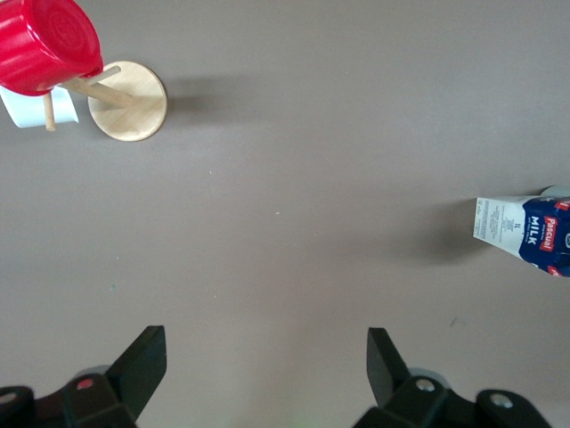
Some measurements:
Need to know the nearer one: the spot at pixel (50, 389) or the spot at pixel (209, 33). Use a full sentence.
In the depth comparison of the spot at pixel (50, 389) and the spot at pixel (209, 33), the closer one is the spot at pixel (209, 33).

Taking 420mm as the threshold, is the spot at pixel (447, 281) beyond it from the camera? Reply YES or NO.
YES

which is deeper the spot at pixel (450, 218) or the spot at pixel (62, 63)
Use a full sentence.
Of the spot at pixel (450, 218) and the spot at pixel (62, 63), the more distant from the viewpoint is the spot at pixel (450, 218).

